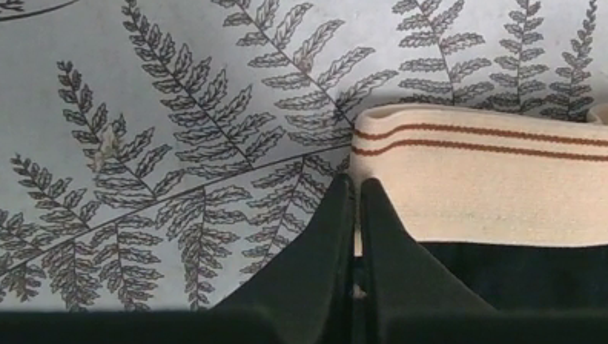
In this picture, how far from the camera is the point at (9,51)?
128 mm
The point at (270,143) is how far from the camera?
148 mm
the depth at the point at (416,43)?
148 mm
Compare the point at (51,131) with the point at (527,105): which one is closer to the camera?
The point at (51,131)
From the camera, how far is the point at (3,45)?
128 mm
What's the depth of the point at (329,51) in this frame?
143 mm
